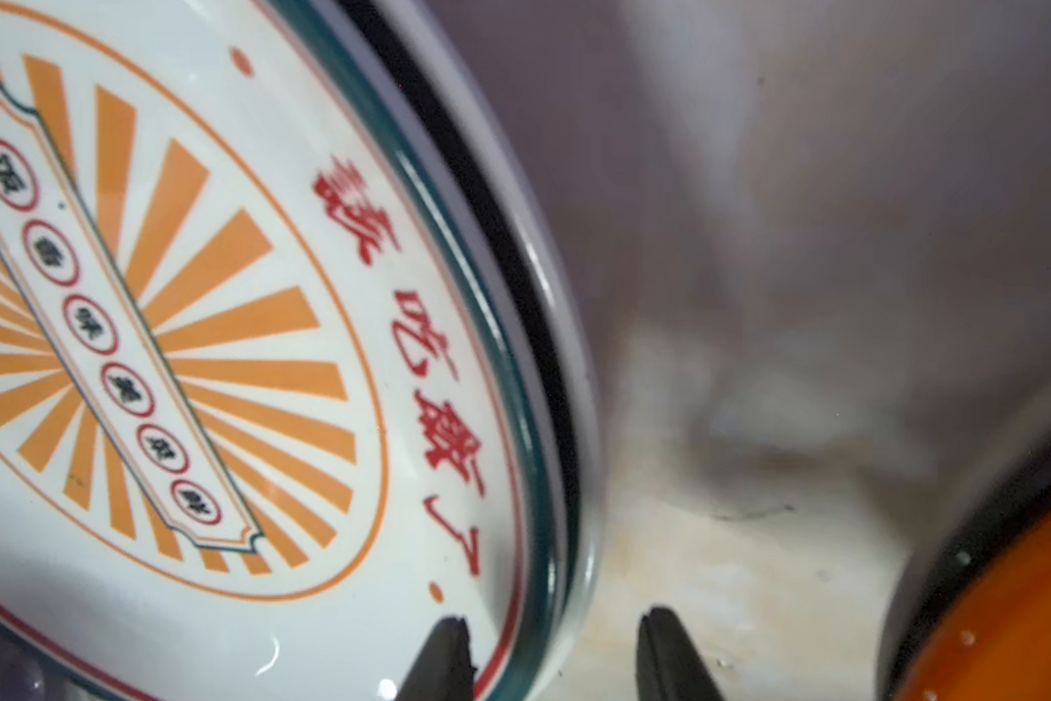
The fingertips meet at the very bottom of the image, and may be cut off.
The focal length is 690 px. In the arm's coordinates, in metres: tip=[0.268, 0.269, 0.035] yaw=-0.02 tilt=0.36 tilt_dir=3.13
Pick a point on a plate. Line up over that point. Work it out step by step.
Plate: at (47, 193)
Where the gripper would land: (562, 614)
Gap right in the image: about -0.087 m
Gap up in the image: about 0.047 m
Image right, in the arm's axes = (cos(yaw), sin(yaw)) = (cos(-0.02), sin(-0.02)) = (1.000, -0.020)
Image up, in the arm's axes = (-sin(yaw), cos(yaw)) = (0.020, 1.000)
Move = gap right * image right + gap up * image up = -0.087 * (1.000, -0.020) + 0.047 * (0.020, 1.000) = (-0.086, 0.049) m
Goal = tip + move = (0.268, 0.269) + (-0.086, 0.049) = (0.182, 0.318) m
Distance to move = sqrt((-0.086)^2 + 0.049^2) = 0.099 m
Lined up already (within 0.02 m)? 0.099 >= 0.02, so no
